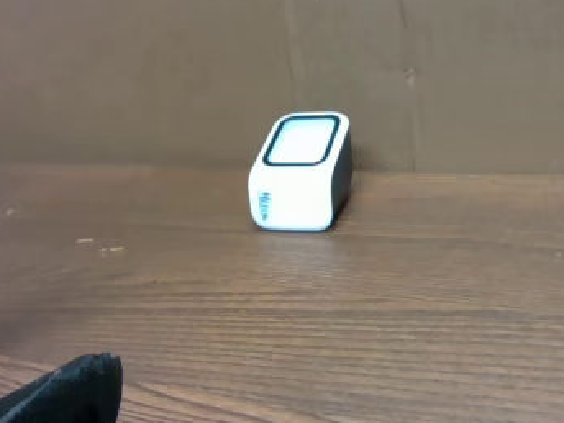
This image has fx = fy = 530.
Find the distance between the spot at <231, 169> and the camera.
749 mm
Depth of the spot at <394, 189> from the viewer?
605 mm
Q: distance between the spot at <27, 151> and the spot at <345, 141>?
648 mm
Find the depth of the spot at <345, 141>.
559 mm
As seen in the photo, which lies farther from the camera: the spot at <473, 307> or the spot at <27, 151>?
The spot at <27, 151>
